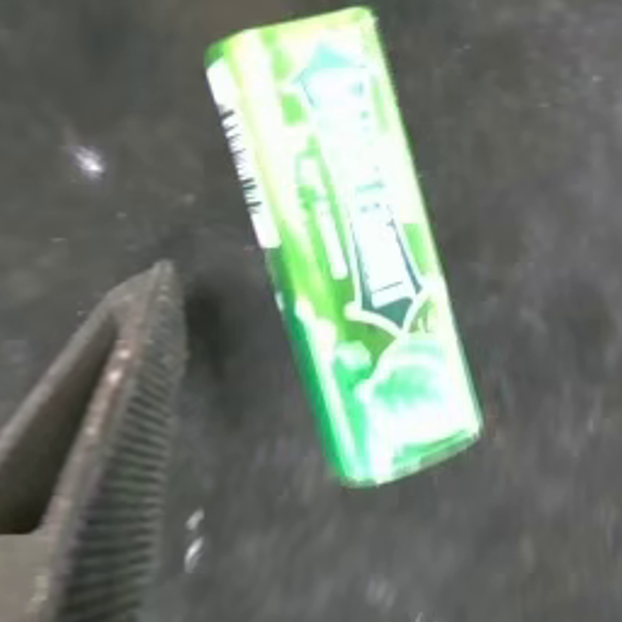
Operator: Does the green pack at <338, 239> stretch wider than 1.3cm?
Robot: yes
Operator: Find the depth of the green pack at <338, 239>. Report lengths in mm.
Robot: 137mm
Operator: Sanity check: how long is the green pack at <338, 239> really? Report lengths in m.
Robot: 0.083m
